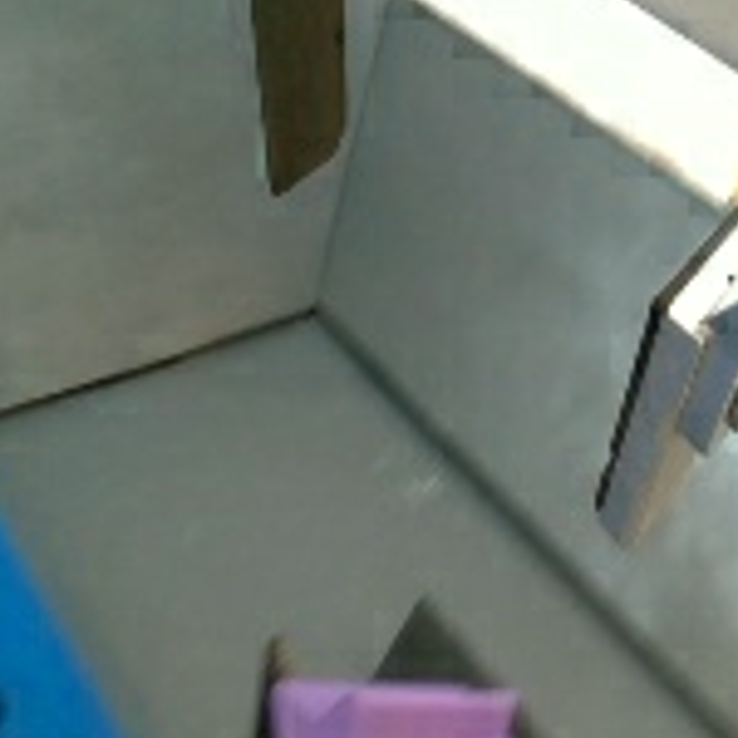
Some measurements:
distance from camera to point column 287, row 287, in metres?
Its depth is about 0.569 m.
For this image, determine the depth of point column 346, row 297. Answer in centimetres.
Its depth is about 57.6 cm.
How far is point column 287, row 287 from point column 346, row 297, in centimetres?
It's about 4.3 cm.
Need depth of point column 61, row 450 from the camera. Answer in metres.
Looks like 0.435 m.
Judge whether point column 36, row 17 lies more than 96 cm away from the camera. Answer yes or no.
No.
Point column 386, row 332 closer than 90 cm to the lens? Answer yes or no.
Yes.
